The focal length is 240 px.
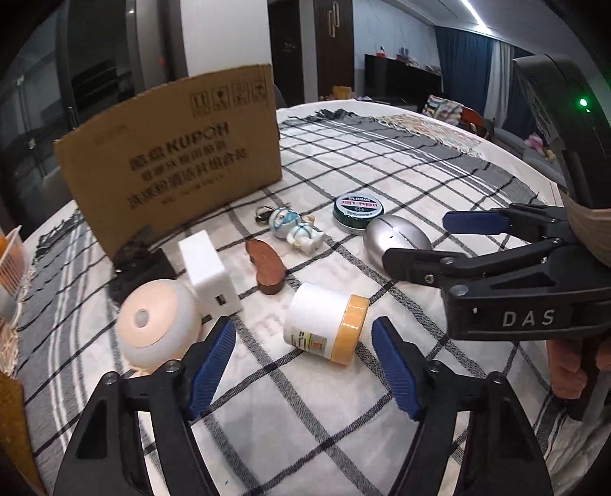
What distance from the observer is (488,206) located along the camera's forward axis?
0.25 m

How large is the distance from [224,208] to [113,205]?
128 millimetres

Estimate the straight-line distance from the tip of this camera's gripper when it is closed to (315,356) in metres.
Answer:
0.03

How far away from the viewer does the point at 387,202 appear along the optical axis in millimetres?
252

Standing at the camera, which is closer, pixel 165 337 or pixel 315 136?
pixel 165 337

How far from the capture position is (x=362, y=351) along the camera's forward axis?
0.14 metres

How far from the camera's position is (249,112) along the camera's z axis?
203mm

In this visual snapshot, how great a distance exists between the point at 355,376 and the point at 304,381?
3.1 cm

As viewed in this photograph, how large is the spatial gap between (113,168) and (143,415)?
0.20 m

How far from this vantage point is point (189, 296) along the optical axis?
0.484 feet

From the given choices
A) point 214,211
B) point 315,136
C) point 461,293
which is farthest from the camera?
point 315,136

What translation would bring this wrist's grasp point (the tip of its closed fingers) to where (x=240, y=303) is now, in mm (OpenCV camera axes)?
(-44, -4, 28)

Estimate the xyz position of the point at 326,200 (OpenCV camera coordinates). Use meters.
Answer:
(0.027, -0.066, 0.256)

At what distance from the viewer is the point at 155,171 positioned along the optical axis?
0.580 feet

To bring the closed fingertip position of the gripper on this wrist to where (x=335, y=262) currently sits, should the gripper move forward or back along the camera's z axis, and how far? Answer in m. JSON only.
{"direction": "forward", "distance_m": 0.062}

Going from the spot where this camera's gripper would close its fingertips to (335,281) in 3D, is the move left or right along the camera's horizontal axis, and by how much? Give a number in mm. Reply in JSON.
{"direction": "right", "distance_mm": 25}

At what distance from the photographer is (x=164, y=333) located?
0.12 metres

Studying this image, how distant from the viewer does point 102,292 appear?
0.18m

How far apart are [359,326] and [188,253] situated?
0.12 meters

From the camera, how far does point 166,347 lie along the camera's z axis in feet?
0.39

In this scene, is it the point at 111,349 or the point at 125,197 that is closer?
the point at 111,349

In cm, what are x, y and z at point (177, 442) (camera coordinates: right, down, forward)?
(-3.3, 4.9, 4.2)

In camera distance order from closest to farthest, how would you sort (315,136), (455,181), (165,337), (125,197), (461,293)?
(461,293)
(165,337)
(125,197)
(455,181)
(315,136)

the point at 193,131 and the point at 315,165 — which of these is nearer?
the point at 193,131

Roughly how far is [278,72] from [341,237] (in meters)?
3.74

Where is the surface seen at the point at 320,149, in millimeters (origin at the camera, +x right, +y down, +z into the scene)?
(31, -189, 373)

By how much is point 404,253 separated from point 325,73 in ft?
10.30
